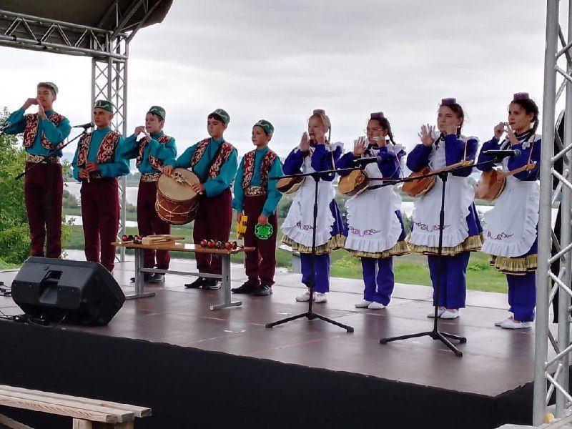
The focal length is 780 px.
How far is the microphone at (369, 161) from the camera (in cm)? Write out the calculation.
Edge pixels: (353, 162), (381, 160)
Actual size across the line of sight ≈ 16.1 cm
Apparent size = √((381 - 353)² + (162 - 160)²) = 28 px
Distance = focal length × actual size / apparent size = 780 × 16.1 / 28 = 448.5 cm
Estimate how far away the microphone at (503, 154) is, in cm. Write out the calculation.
Edge pixels: (482, 153), (519, 153)
Actual size across the line of sight ≈ 18.4 cm
Apparent size = 519 - 482 = 37 px
Distance = focal length × actual size / apparent size = 780 × 18.4 / 37 = 387.9 cm
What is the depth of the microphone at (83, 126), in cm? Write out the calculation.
Edge pixels: (73, 127), (92, 123)
Actual size across the line of sight ≈ 14.9 cm
Apparent size = √((92 - 73)² + (127 - 123)²) = 19 px
Distance = focal length × actual size / apparent size = 780 × 14.9 / 19 = 611.7 cm
